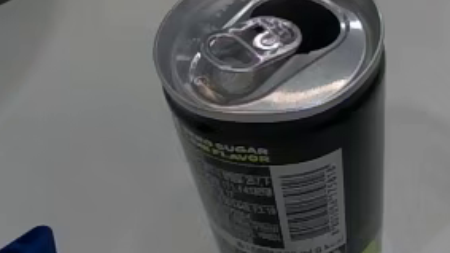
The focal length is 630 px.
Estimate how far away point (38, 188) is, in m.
0.248
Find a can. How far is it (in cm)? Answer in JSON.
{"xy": [275, 104], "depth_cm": 13.0}
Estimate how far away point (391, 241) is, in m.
0.218
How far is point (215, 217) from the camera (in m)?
0.168
